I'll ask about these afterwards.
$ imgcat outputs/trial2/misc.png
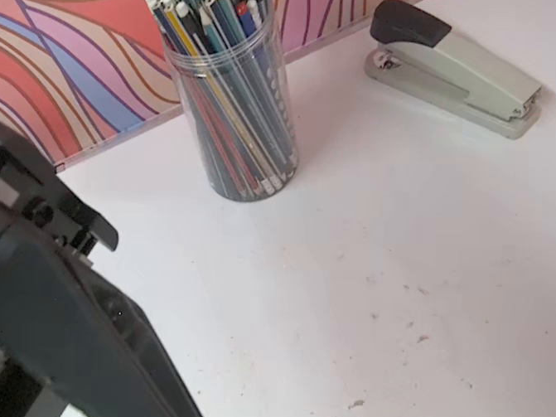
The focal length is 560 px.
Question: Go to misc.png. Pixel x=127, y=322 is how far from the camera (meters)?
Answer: approximately 0.125 metres

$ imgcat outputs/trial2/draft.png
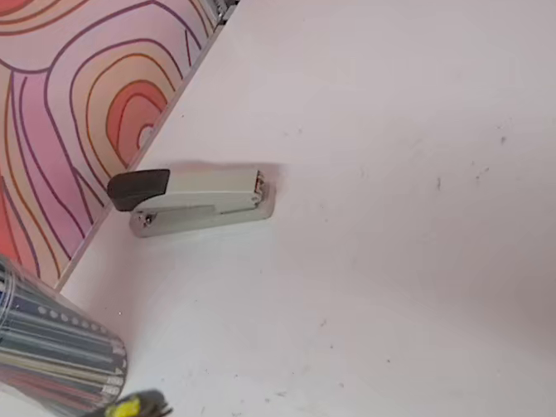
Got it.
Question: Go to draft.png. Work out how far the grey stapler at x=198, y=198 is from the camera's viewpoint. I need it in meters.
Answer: approximately 0.485 metres

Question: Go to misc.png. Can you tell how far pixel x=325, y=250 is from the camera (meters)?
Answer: approximately 0.457 metres

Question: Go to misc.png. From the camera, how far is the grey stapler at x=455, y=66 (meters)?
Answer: approximately 0.494 metres

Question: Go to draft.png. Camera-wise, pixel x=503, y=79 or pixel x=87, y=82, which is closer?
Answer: pixel x=503, y=79

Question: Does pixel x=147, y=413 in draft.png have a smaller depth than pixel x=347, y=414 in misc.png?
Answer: yes

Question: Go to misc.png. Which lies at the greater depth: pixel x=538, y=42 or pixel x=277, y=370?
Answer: pixel x=538, y=42

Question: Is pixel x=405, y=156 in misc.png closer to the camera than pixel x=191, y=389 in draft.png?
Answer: no

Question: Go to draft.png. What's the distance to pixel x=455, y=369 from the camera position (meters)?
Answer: approximately 0.369 metres

